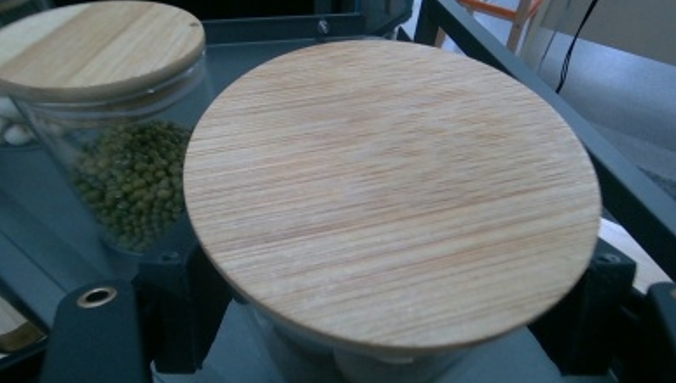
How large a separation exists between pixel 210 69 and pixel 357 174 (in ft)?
0.98

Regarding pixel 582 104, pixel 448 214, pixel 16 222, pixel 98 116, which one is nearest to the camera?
pixel 448 214

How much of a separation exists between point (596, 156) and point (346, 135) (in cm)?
15.1

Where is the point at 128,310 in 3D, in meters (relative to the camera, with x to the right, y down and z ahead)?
(-0.034, 0.019, 0.062)

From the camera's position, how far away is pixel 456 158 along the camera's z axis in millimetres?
69

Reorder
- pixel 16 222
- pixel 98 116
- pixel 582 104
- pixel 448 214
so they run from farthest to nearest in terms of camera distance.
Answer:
pixel 582 104 → pixel 16 222 → pixel 98 116 → pixel 448 214

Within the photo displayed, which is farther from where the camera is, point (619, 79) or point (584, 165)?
point (619, 79)

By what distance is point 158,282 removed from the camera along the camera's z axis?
0.07 m

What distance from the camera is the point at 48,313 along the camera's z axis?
14.1cm

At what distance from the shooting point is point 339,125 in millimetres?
74

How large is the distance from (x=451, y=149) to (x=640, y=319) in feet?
0.14

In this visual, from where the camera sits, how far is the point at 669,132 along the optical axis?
4.958 ft

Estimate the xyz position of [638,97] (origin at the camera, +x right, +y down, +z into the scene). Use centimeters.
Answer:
(130.5, -41.0, 165.1)

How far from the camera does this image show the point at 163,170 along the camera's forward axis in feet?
0.50

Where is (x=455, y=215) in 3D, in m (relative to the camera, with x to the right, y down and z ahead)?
(0.019, 0.004, 0.061)

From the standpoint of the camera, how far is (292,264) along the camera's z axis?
0.182ft

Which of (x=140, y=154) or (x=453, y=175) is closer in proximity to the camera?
(x=453, y=175)

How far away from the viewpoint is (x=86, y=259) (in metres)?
0.18

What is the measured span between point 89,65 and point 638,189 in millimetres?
216

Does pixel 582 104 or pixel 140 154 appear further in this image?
pixel 582 104

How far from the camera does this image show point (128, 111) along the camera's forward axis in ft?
0.43

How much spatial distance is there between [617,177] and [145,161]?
7.68 inches
